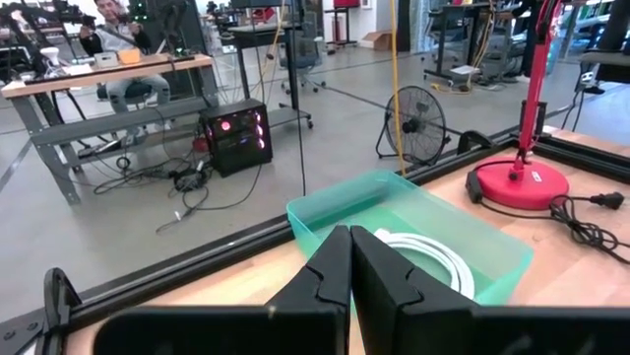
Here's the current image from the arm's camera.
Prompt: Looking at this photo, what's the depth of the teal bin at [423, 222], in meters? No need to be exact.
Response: ~0.47 m.

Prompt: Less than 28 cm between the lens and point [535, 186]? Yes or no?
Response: No.

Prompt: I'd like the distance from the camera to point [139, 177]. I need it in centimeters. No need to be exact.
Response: ~265 cm.

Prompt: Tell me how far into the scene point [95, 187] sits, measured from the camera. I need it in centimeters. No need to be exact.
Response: ~254 cm.

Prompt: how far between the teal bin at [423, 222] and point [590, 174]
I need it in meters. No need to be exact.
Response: ~0.38 m.

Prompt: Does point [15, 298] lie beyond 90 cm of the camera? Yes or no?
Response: Yes.

